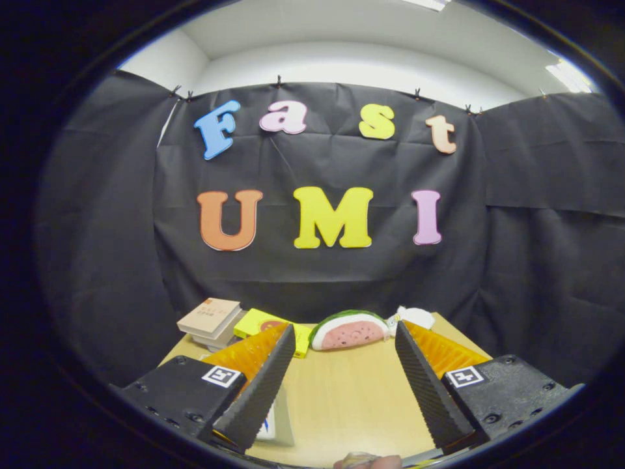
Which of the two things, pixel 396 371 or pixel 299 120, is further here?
pixel 299 120

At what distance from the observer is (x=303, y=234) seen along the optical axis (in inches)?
37.30

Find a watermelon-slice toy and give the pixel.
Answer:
(348,330)

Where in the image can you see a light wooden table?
(342,404)

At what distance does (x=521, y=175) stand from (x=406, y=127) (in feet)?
2.348

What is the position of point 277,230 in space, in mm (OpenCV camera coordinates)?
(-159, -19, 948)

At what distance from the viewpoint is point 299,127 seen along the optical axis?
3.041 feet

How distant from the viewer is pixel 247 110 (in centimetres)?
91.7

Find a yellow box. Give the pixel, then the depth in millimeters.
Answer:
(258, 324), 681 millimeters

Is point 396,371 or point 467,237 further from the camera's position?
point 467,237

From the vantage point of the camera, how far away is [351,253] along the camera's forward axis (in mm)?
944

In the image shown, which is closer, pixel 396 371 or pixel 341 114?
pixel 396 371

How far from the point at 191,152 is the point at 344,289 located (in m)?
1.167

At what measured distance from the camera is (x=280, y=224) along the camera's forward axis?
948 millimetres

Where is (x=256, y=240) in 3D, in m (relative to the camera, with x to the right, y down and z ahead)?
(-0.262, 0.028, 0.947)

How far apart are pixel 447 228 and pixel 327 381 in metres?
0.979

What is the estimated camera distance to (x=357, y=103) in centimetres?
90.7

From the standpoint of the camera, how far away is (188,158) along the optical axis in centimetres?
92.8

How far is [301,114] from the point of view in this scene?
0.921 m

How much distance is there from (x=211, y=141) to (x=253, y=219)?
22.71 inches
